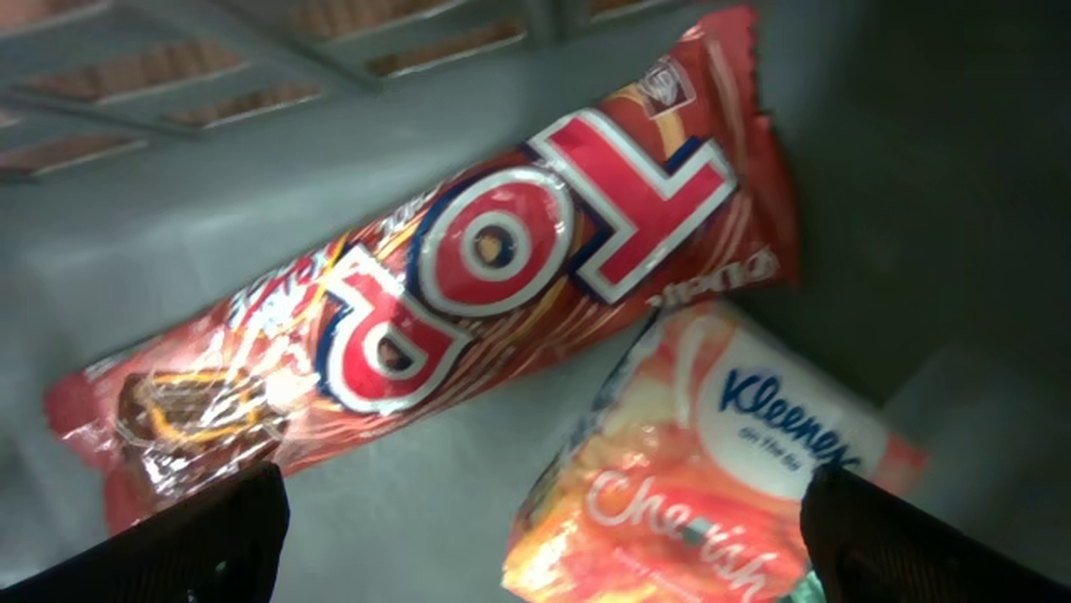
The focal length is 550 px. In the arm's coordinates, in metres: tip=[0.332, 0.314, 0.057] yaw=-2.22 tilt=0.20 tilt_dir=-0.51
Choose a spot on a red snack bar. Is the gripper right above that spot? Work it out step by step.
Red snack bar: pixel (623, 218)
Where the gripper would land: (539, 402)
Gap right in the image ≈ 0.015 m
Gap up in the image ≈ 0.046 m
Image right, in the arm's axes = (cos(yaw), sin(yaw)) = (cos(-2.22), sin(-2.22)) = (-0.605, -0.797)
Image up, in the arm's axes = (-sin(yaw), cos(yaw)) = (0.797, -0.605)
Move = gap right · image right + gap up · image up = 0.015 · (-0.605, -0.797) + 0.046 · (0.797, -0.605) = (0.028, -0.040) m
Target = tip + move = (0.332, 0.314) + (0.028, -0.040) = (0.360, 0.274) m
Distance to move = √(0.028² + (-0.040)²) = 0.049 m
Lined up (within 0.02 m)? 0.049 ≥ 0.02, so no
